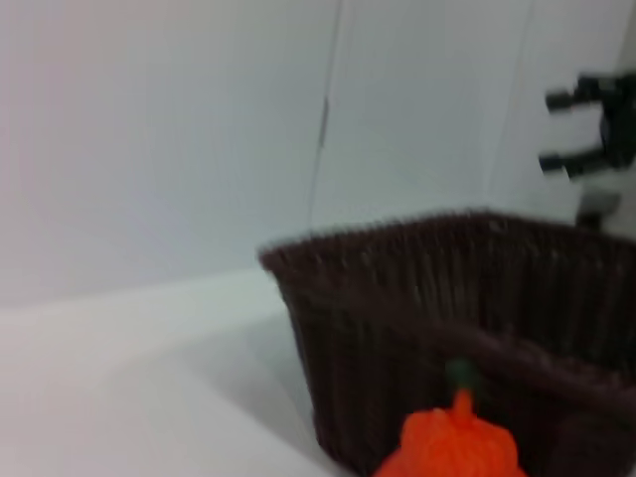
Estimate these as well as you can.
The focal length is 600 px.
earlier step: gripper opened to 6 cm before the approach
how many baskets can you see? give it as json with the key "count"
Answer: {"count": 1}
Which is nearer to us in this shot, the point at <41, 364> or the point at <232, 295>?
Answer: point at <41, 364>
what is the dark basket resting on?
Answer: the basket is on a white surface.
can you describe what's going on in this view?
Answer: a dark brown basket sits on a white surface, with a bright orange, pumpkin-like object with a green top in front of it. pale panels stand behind, and some dark hardware shows at the right edge. the whole picture is rather blurry.
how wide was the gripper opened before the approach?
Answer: 6 cm
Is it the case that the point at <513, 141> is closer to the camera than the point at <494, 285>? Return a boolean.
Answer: false
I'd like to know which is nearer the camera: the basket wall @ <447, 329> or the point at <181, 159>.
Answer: basket wall @ <447, 329>
